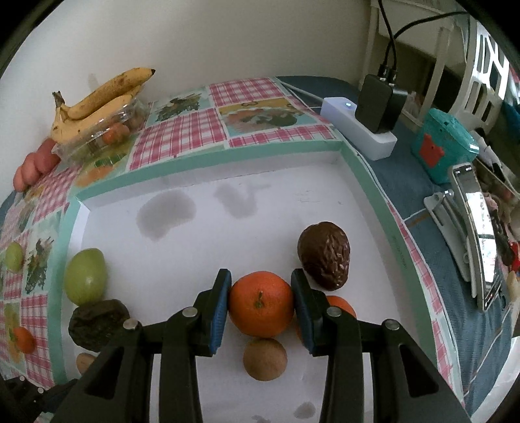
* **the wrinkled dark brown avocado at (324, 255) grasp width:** 3.4 centimetres.
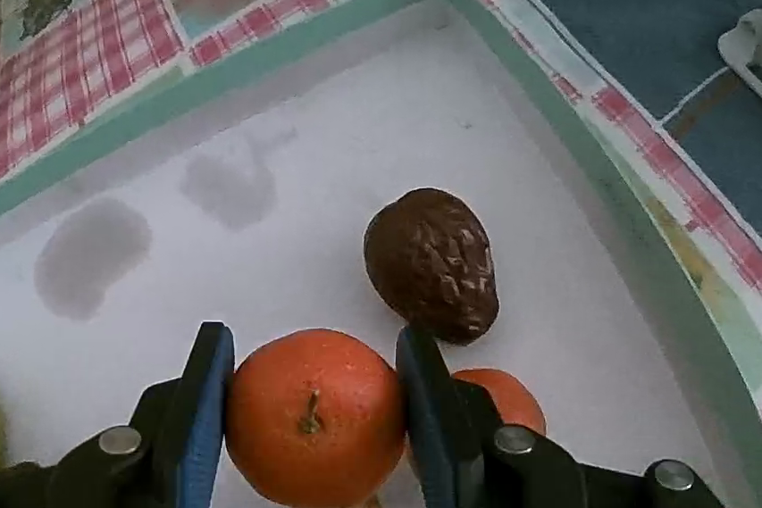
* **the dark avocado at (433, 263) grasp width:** 3.4 centimetres.
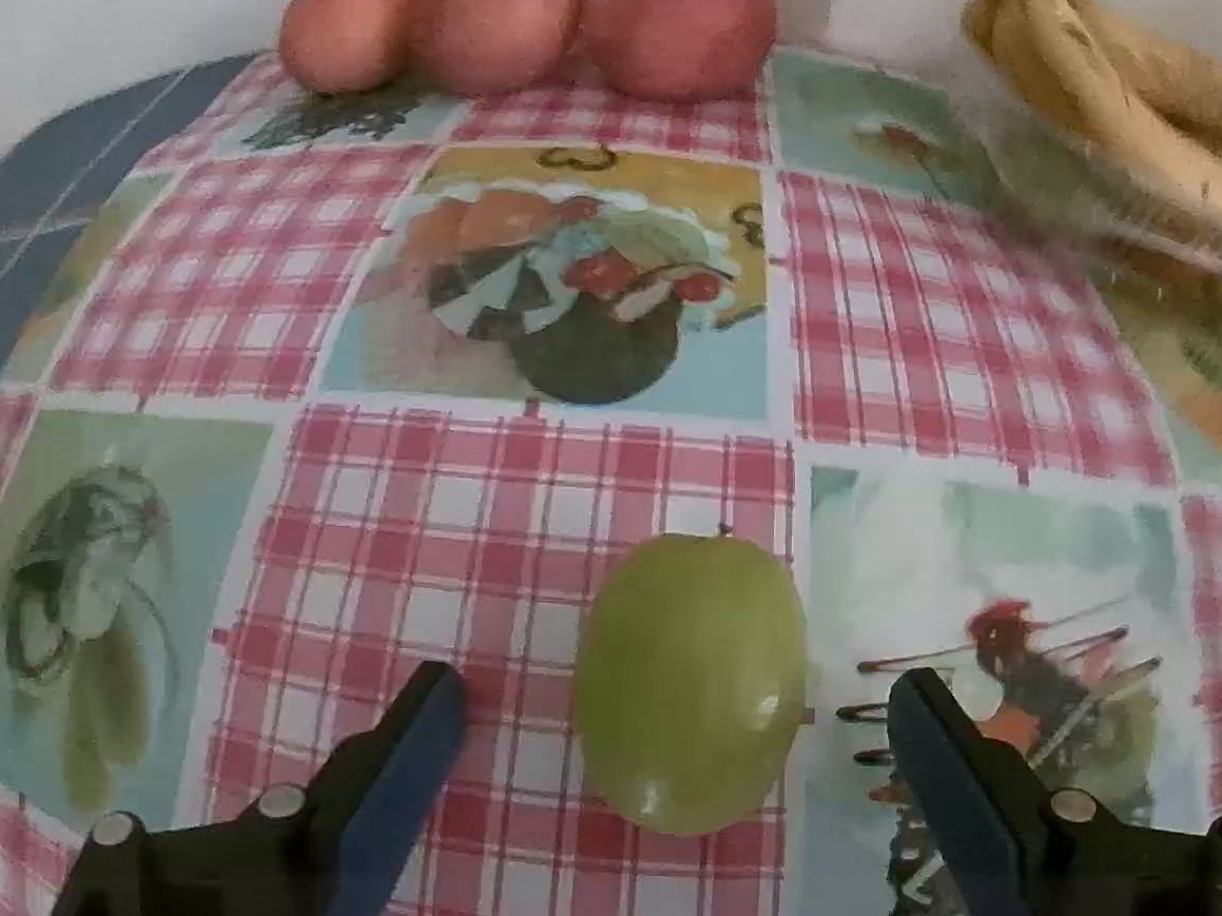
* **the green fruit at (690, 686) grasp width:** 3.7 centimetres.
